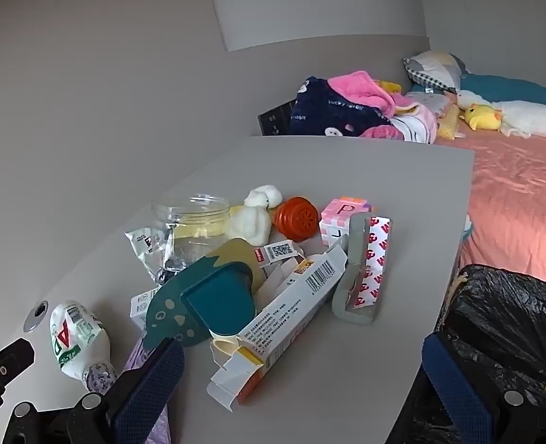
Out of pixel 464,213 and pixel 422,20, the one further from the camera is pixel 422,20.
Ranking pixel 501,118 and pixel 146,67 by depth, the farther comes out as pixel 501,118.
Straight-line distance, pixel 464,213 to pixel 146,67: fifty-five centimetres.
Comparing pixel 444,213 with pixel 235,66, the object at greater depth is pixel 235,66.
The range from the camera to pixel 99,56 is thirty-seven centimetres.
